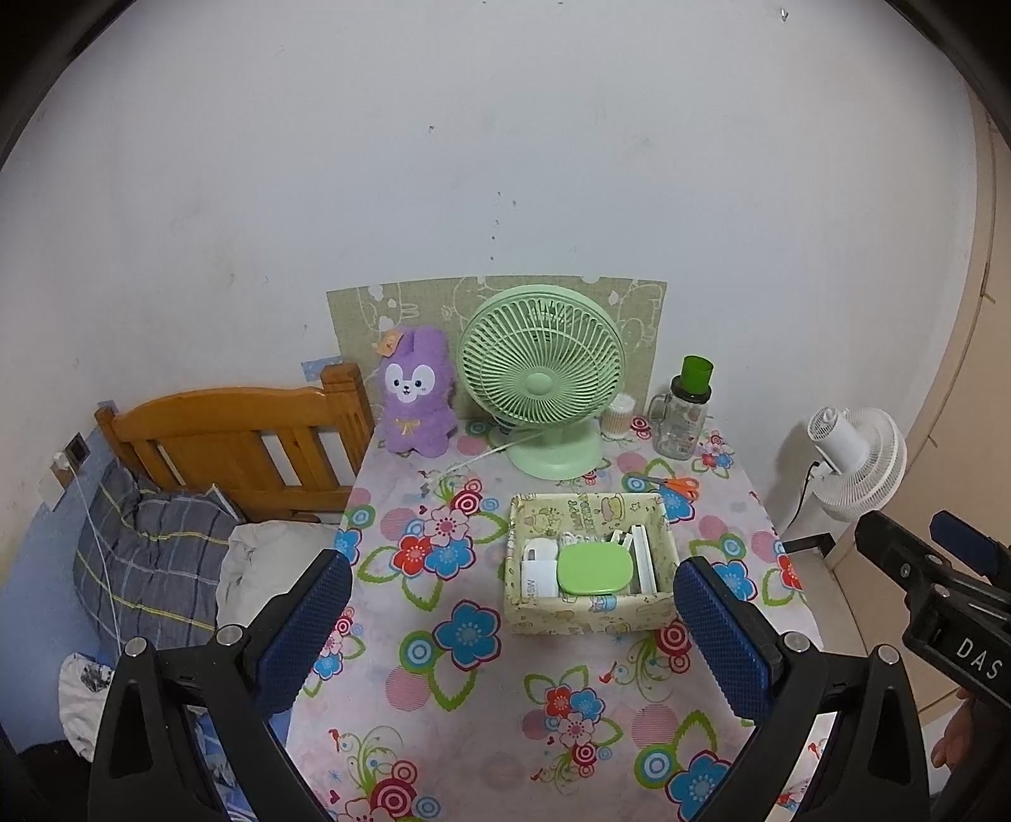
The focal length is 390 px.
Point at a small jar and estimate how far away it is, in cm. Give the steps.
Location: (618, 415)
Endpoints: (611, 439), (623, 393)
Apparent span = sqrt((623 - 611)**2 + (439 - 393)**2) = 48 px
Physical span ~ 9.0 cm
Distance from the camera = focal length * physical span / apparent span = 390 * 9.0 / 48 = 73.1 cm
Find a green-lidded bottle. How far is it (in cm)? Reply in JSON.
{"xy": [686, 408], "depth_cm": 59.8}
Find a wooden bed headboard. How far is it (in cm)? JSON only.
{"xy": [234, 437], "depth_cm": 74.6}
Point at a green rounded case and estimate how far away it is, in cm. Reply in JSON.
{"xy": [596, 568], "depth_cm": 44.2}
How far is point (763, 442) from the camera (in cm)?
84.3
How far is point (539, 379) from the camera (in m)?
0.469
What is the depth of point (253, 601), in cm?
51.0
